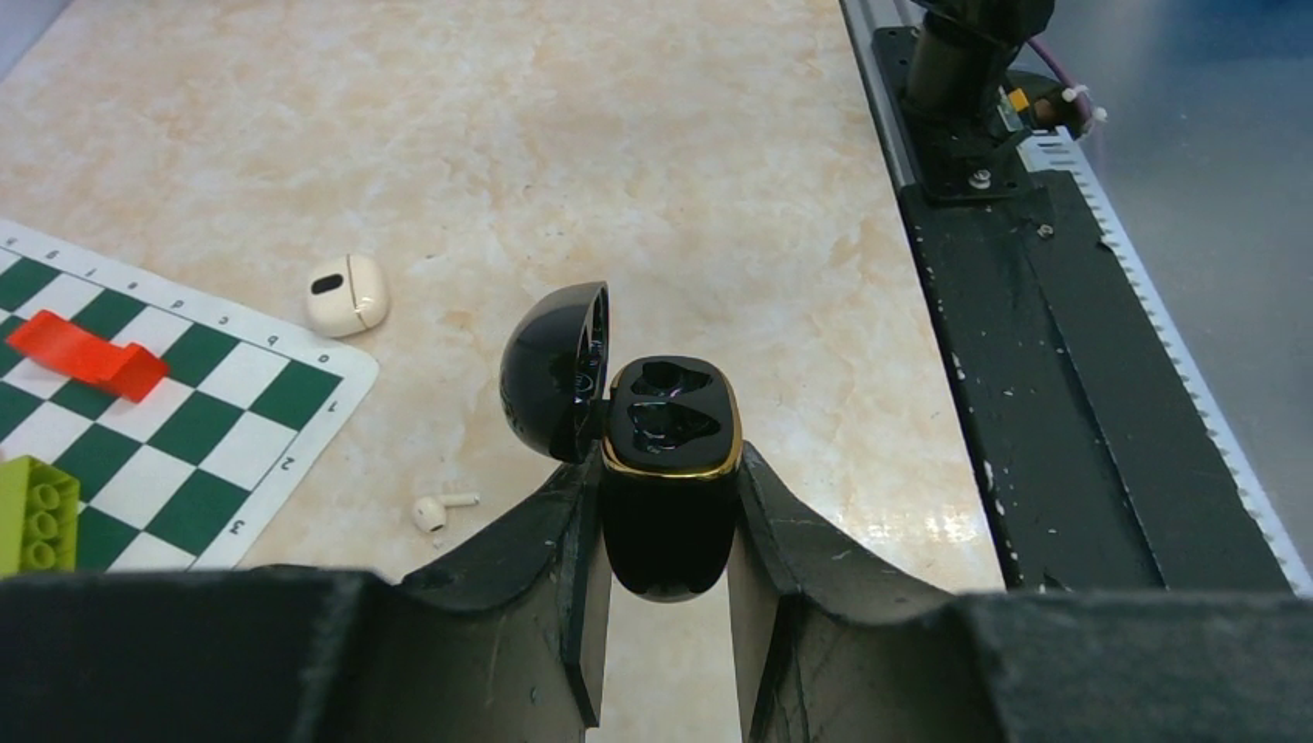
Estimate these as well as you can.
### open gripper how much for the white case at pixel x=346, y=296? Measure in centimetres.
4.5 centimetres

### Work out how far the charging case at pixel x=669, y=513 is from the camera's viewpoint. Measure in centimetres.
9.8 centimetres

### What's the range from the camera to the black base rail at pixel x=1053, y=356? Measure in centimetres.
36.7 centimetres

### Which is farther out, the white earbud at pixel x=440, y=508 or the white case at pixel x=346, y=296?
the white case

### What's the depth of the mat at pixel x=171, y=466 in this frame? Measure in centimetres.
34.6 centimetres

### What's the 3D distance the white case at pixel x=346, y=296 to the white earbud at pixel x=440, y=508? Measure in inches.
5.6 inches

